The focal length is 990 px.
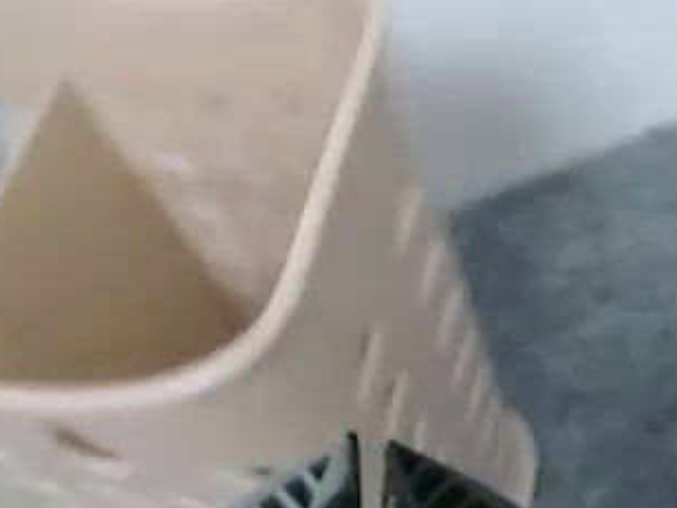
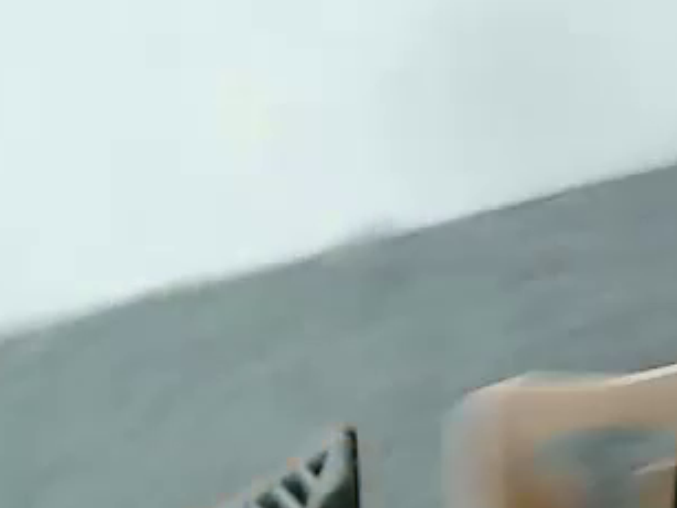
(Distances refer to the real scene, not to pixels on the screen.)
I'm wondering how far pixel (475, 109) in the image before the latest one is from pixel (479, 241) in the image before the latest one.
1.7 inches

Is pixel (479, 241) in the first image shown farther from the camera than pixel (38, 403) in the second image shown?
nope

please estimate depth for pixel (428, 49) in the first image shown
11.5 inches

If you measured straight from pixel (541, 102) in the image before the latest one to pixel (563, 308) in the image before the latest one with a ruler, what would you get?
2.8 inches

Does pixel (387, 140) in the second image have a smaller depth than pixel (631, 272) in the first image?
nope

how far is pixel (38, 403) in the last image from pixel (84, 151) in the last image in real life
5.2 inches

